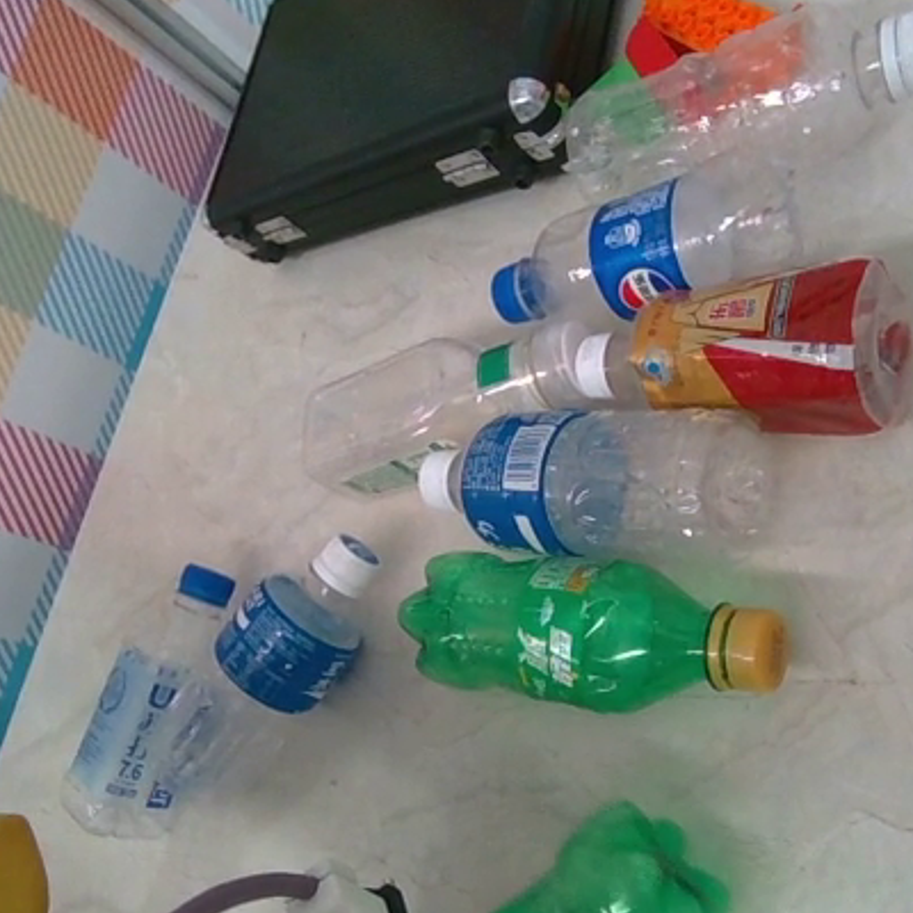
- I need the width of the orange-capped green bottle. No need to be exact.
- ~6 cm.
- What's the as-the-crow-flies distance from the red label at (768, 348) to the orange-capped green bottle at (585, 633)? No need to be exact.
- ~12 cm.
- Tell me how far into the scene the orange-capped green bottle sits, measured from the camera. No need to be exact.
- ~34 cm.
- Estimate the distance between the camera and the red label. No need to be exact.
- ~33 cm.
